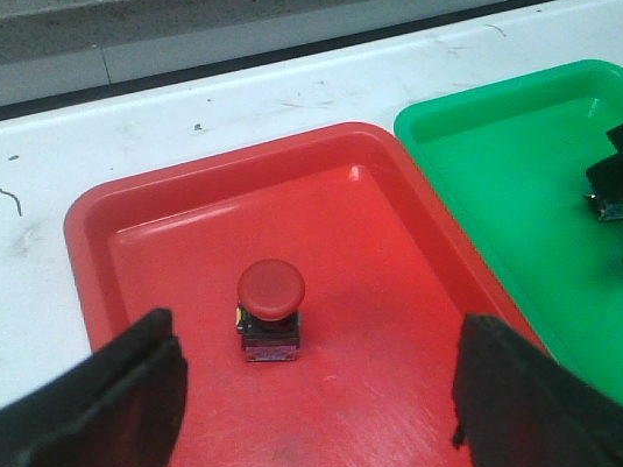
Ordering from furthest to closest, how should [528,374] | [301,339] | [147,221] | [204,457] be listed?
[147,221]
[301,339]
[204,457]
[528,374]

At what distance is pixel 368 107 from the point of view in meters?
0.535

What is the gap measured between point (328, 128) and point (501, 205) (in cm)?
15.7

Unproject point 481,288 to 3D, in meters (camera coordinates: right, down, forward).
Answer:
(0.116, 0.037, 0.389)

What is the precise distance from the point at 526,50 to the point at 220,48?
1.064 feet

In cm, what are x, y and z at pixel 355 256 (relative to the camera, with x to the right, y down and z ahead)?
(3.3, 1.8, 43.1)

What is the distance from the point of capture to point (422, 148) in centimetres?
50.5

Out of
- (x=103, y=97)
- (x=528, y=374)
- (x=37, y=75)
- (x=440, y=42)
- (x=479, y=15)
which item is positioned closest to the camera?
(x=528, y=374)

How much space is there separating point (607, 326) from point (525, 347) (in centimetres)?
36.7

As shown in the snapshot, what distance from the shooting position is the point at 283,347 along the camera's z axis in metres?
0.360

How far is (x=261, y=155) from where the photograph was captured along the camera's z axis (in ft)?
1.464

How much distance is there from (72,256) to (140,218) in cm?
6.4

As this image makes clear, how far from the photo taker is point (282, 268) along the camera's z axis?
0.332m

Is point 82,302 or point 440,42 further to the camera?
point 440,42

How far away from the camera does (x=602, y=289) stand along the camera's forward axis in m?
0.428

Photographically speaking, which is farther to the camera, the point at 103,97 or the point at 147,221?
the point at 103,97

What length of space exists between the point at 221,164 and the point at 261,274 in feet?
0.456

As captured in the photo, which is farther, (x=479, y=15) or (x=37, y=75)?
(x=479, y=15)

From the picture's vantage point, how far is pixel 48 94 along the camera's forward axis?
1.644 feet

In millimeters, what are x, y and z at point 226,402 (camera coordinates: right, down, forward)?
(-53, 105, 361)

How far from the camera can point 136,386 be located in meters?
0.087

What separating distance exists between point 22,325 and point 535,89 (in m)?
0.465

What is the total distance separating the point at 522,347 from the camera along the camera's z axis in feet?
0.304
